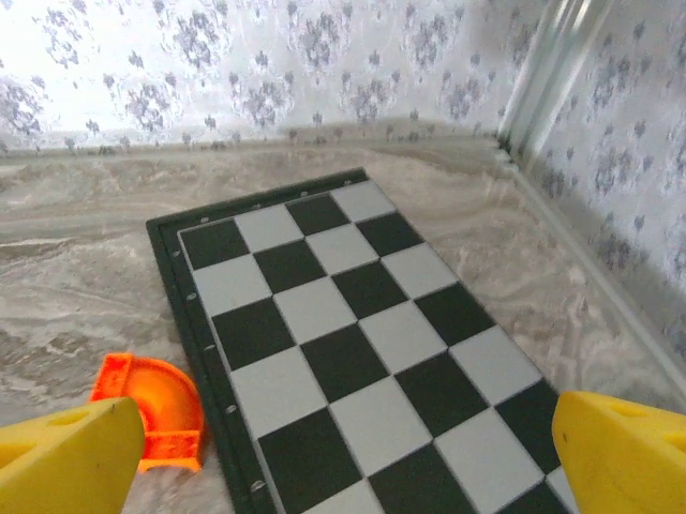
[request] The surface at <286, 194>: more than 10cm from the lens or not?
[reply] Yes
[request] Give the depth of the surface at <108, 346> relative to the camera. Answer in centimeters.
[reply] 27.5cm
[request] dist the surface at <630, 269> to the surface at <532, 396> in centimeters?
[reply] 26.0cm
[request] Work out how far the surface at <108, 346> is from the surface at <120, 172>. Answer in centimeters.
[reply] 19.6cm
[request] Between the surface at <520, 145> and the surface at <532, 396>, which is at greater depth?
[reply] The surface at <520, 145>
[request] what's the real distance the surface at <520, 145> to the surface at <0, 330>
Answer in centimeters.
[reply] 55.1cm
[request] ok so the surface at <0, 330> and the surface at <630, 269>, which one is further away from the camera in this shot
[reply] The surface at <630, 269>
